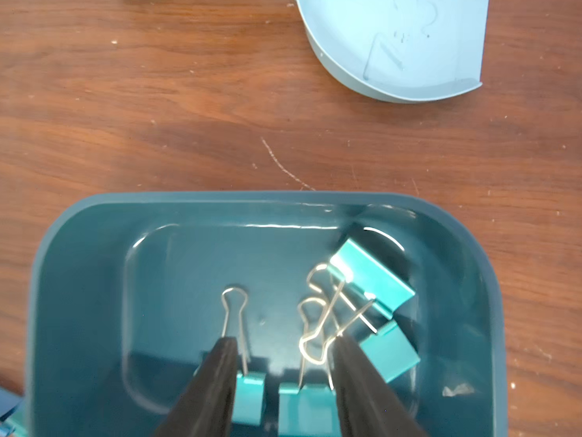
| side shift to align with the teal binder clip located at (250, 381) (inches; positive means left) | +0.6 |
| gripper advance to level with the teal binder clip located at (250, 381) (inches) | 2.0 |
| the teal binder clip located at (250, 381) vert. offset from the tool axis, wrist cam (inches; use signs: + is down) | +3.9 |
